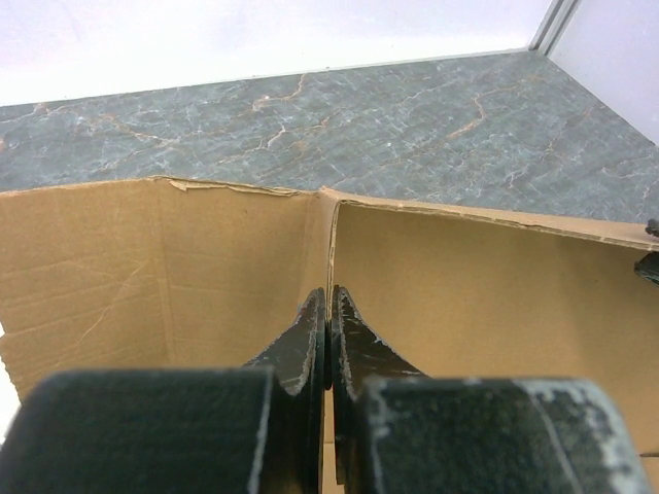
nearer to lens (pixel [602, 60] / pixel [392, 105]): pixel [392, 105]
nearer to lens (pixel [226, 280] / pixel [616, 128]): pixel [226, 280]
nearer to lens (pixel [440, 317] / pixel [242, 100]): pixel [440, 317]
